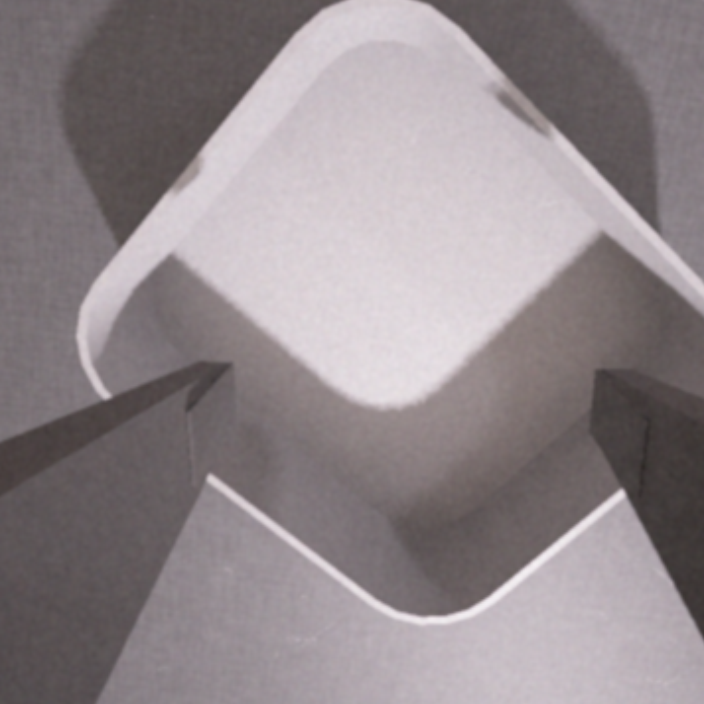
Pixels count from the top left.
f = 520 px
Between point x=261, y=206 and the tray near x=405, y=310, the distance is 63 mm.
As for point x=107, y=233 and point x=572, y=56, the farther away is point x=107, y=233.
From point x=572, y=56 to point x=415, y=60 it is 52 mm.
The camera is separated from the tray near x=405, y=310 by 190 mm.
Measured from the camera, point x=261, y=206 is 180 mm away.
The range offset of point x=26, y=237 beyond point x=415, y=60 is 38 mm.
From where the picture was taken, point x=454, y=328 is about 191 mm away.
